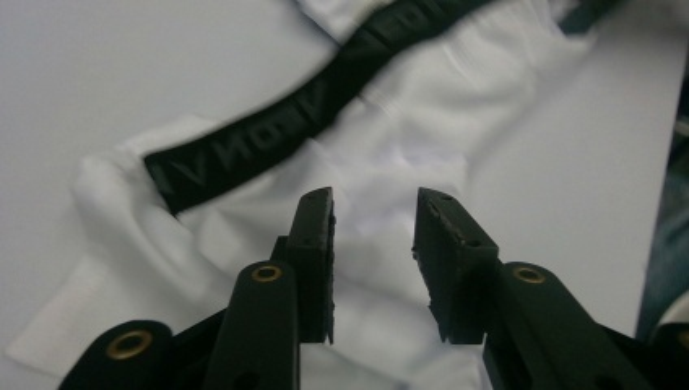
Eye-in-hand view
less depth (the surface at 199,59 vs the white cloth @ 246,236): the white cloth @ 246,236
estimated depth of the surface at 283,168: 19.5 cm
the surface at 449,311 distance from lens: 7.8 cm
